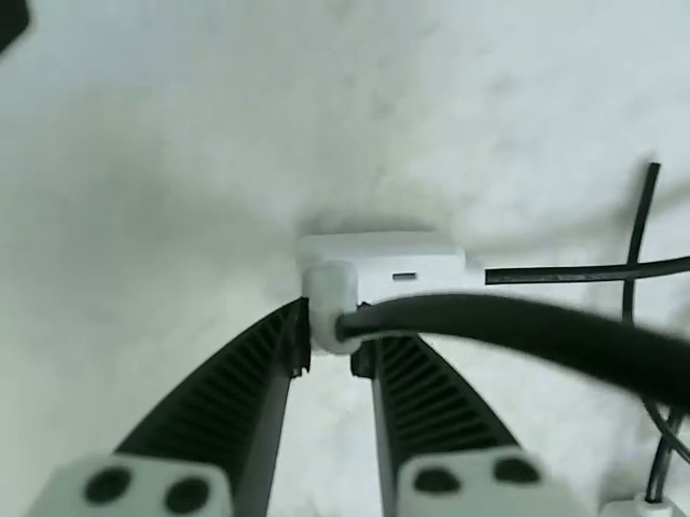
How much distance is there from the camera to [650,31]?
140mm

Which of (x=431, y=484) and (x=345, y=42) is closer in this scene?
(x=431, y=484)

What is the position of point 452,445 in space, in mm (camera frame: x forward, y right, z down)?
(85, 17, 32)

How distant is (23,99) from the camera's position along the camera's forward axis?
139 mm

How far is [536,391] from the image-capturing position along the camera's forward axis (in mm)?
181

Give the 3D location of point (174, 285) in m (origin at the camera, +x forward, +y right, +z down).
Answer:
(0.160, -0.060, 0.009)

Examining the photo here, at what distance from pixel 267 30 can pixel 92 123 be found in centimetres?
5.8

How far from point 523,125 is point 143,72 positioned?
11.1 cm

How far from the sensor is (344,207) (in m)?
0.15

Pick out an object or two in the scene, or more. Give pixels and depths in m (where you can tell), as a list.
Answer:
- white outlet block (383, 253): 0.143 m
- thick black cable (539, 329)
- white two-prong plug (327, 296): 0.125 m

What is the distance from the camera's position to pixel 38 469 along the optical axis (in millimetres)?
184

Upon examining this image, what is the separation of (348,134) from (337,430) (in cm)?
10.7

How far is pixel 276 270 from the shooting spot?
160mm

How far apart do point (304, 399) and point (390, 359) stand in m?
0.08

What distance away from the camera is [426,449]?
0.09m

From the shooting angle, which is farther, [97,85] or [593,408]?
[593,408]

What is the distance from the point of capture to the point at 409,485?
0.07 meters
